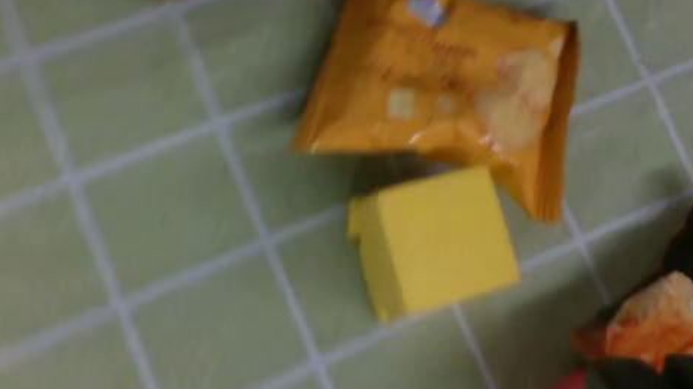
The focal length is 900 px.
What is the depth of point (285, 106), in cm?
28.8
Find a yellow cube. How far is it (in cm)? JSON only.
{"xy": [434, 240], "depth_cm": 25.0}
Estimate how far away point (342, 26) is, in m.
0.28
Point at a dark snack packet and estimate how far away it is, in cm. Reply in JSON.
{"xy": [687, 312], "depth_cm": 27.4}
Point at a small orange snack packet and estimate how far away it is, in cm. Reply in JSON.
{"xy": [443, 94], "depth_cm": 27.1}
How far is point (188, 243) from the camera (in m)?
0.27
